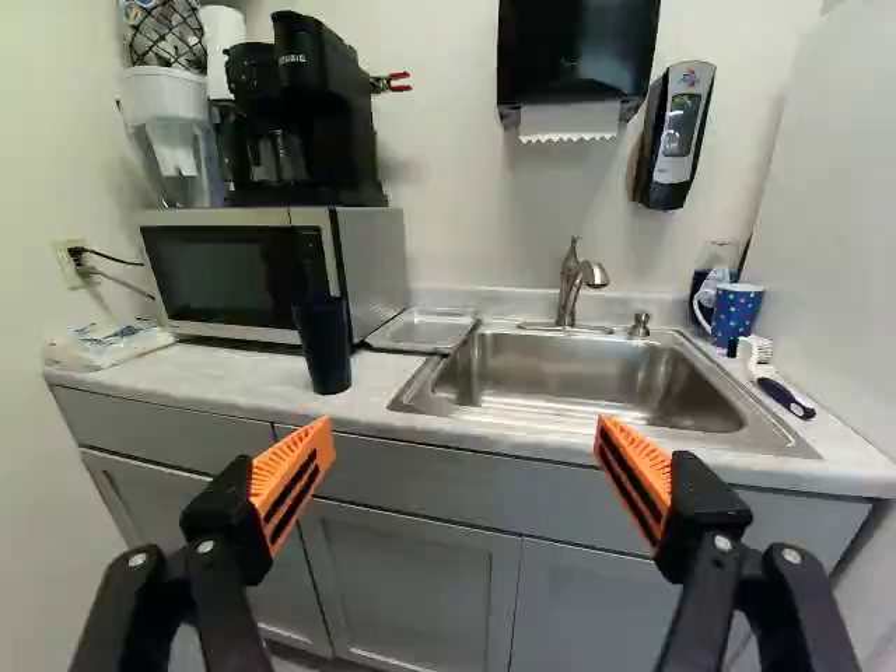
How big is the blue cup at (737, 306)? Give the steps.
Physical span ~ 12.7 cm
Endpoints: (733, 338), (741, 282)
Span in pixels = sqrt((741 - 733)**2 + (338 - 282)**2) = 57 px
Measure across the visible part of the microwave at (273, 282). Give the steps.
Physical span ~ 29.2 cm
Endpoints: (273, 207), (273, 342)
Span in pixels = 342 - 207 = 135 px
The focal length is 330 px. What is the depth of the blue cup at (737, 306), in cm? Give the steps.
Distance = focal length * physical span / span in pixels = 330 * 12.7 / 57 = 73.5 cm
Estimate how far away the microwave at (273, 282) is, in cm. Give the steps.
Distance = focal length * physical span / span in pixels = 330 * 29.2 / 135 = 71.4 cm
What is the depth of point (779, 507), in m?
0.45
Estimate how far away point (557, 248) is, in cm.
97.5
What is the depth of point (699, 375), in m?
0.70
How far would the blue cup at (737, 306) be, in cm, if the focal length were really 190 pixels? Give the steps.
Distance = focal length * physical span / span in pixels = 190 * 12.7 / 57 = 42.3 cm
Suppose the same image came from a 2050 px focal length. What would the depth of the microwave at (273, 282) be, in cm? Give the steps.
Distance = focal length * physical span / span in pixels = 2050 * 29.2 / 135 = 443.4 cm
